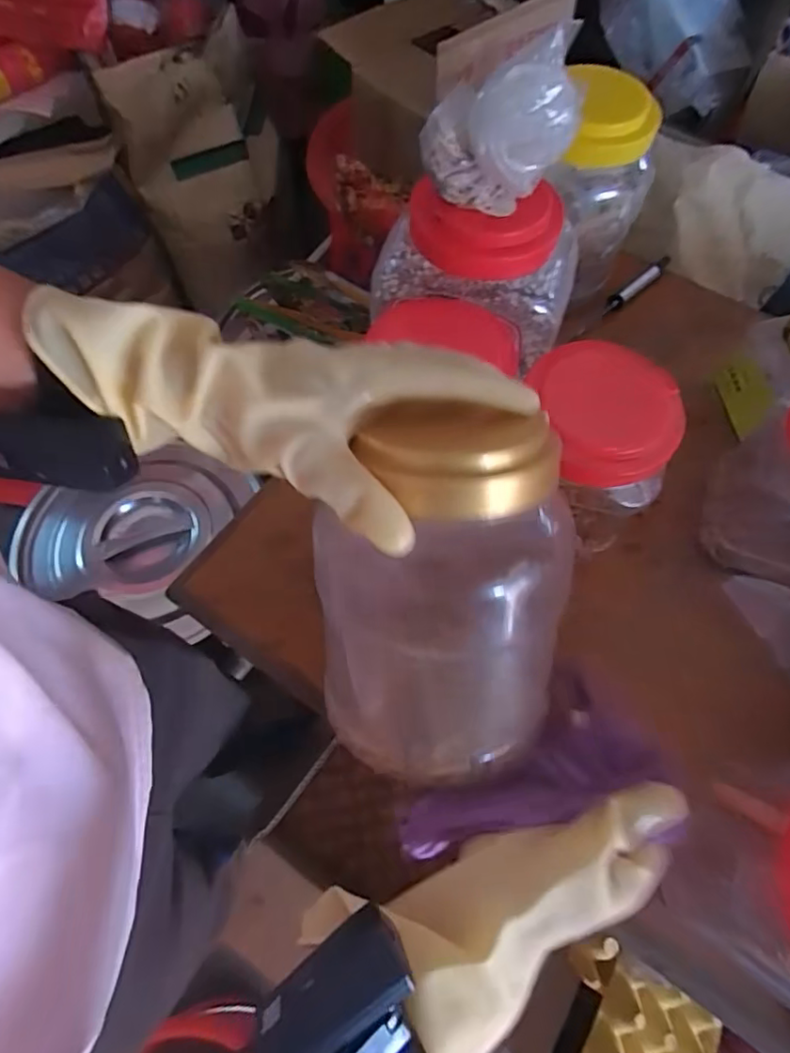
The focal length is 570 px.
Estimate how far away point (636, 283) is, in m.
0.65
